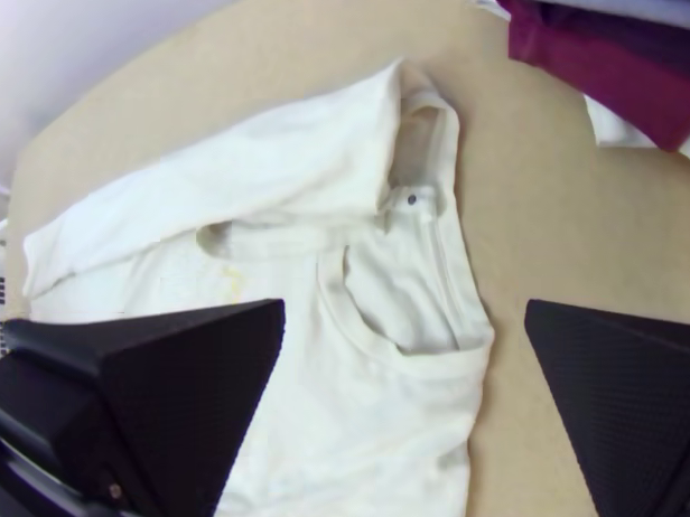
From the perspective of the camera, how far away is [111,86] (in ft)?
1.383

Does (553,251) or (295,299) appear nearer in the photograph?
(553,251)

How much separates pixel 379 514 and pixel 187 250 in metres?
0.255

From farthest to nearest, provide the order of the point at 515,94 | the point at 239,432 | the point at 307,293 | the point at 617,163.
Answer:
1. the point at 307,293
2. the point at 515,94
3. the point at 617,163
4. the point at 239,432

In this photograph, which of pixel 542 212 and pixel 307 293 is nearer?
pixel 542 212

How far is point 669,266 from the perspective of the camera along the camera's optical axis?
0.171m

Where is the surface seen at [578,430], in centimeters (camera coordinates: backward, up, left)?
(-7.4, -4.4, -5.3)

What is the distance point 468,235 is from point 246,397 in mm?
175

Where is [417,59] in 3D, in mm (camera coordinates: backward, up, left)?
(-248, 143, -49)

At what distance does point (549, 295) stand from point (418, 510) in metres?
0.169

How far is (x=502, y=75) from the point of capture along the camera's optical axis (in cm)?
22.2

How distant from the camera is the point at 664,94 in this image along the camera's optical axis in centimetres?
12.7

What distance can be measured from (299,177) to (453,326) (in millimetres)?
141

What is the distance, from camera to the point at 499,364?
0.691 feet

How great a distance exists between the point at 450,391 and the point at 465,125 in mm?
170

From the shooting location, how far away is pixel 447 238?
22.9cm

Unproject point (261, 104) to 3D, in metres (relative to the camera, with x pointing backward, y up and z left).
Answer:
(-0.299, 0.125, 0.073)

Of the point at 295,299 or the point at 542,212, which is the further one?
the point at 295,299

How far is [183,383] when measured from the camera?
0.066 meters

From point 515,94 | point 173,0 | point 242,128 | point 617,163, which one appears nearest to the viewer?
point 617,163

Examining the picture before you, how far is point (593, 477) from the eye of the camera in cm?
6.5

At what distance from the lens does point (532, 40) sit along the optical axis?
0.521ft
